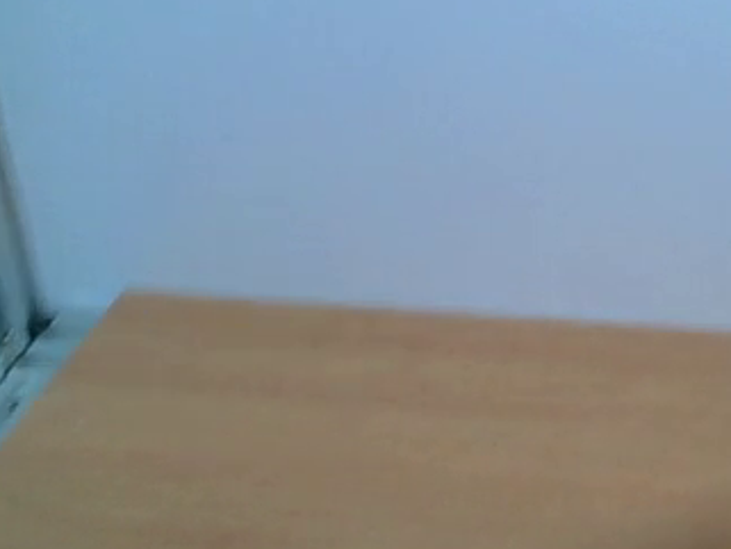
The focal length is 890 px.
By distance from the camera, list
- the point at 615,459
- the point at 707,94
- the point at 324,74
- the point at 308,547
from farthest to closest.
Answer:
the point at 324,74 > the point at 707,94 > the point at 615,459 > the point at 308,547

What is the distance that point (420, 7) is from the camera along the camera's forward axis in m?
0.466

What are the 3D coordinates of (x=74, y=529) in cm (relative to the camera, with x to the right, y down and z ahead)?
(-12.4, 11.0, 40.0)

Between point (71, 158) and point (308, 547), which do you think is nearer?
point (308, 547)

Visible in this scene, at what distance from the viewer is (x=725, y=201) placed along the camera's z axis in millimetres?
484

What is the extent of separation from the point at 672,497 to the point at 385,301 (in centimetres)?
22.1

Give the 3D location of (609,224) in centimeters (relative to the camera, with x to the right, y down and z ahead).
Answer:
(14.1, -2.9, 50.4)

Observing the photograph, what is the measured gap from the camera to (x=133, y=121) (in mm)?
526

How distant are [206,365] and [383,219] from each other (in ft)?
0.424

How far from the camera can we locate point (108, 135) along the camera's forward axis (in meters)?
0.532

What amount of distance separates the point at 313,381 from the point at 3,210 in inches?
8.45

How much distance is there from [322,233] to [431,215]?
66mm

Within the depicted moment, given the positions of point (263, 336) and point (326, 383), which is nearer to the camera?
point (326, 383)

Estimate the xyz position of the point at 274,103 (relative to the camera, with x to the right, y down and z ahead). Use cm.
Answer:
(-4.8, -9.3, 50.5)

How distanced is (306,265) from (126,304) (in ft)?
0.367

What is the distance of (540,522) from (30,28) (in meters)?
0.370

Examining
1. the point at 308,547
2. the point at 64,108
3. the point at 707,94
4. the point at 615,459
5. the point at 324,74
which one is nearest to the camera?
the point at 308,547

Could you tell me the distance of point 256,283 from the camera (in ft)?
1.849

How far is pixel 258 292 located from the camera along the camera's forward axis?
56.7 centimetres

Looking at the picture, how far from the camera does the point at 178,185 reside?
54.0 cm

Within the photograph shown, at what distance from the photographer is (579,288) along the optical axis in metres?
0.527

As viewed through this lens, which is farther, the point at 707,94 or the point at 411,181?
the point at 411,181

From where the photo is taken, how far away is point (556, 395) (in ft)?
1.547
